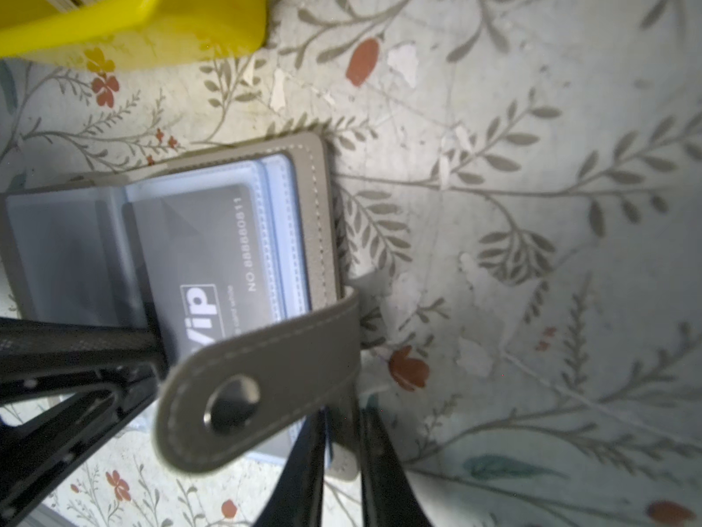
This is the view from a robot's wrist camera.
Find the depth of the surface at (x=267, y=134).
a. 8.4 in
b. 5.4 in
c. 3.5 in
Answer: c
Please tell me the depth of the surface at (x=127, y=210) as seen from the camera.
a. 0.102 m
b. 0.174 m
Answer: a
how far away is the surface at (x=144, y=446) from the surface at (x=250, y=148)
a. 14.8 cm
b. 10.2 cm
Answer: a
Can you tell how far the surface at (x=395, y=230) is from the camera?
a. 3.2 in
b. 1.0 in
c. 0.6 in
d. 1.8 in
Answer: a
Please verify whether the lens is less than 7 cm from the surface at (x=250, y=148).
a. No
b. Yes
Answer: a
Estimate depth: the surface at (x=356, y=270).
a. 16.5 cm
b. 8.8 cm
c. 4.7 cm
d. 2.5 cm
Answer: b
